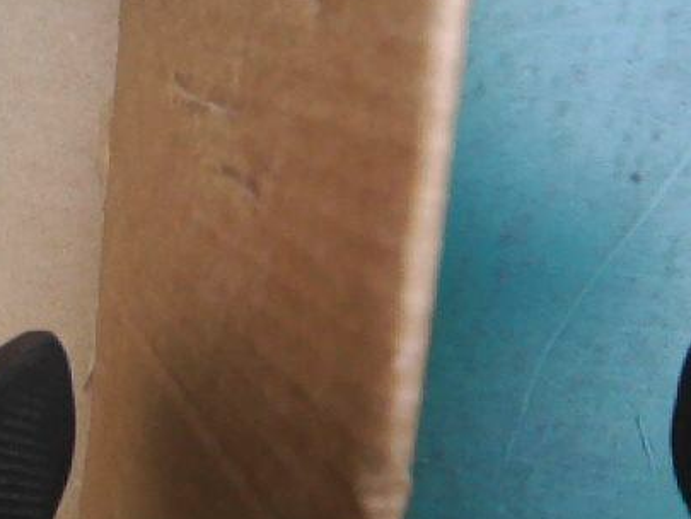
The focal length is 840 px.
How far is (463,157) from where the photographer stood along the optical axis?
0.579ft

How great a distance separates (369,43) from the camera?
7.4 centimetres

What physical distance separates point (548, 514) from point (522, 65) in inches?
3.83

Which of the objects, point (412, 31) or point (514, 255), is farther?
point (514, 255)

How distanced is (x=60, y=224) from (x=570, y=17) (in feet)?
0.386

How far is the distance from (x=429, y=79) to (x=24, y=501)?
79 millimetres

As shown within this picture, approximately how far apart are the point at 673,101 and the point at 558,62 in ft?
0.081

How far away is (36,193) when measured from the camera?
18.6 cm

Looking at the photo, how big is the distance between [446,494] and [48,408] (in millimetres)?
102

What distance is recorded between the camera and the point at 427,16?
0.066 meters

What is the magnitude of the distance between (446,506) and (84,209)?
0.336ft

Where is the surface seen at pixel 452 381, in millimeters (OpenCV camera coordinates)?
(23, 26, 186)

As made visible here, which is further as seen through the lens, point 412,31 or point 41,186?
point 41,186

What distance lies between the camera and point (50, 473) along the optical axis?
0.119 m

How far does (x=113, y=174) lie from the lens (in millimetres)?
177

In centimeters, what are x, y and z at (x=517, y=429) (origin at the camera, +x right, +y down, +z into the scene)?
(3.7, 3.6, 18.7)

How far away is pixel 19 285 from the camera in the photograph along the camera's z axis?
19.0 centimetres

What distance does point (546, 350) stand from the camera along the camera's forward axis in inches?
7.21

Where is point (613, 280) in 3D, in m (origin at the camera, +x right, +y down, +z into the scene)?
(0.057, 0.004, 0.179)

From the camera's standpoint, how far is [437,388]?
0.187 metres
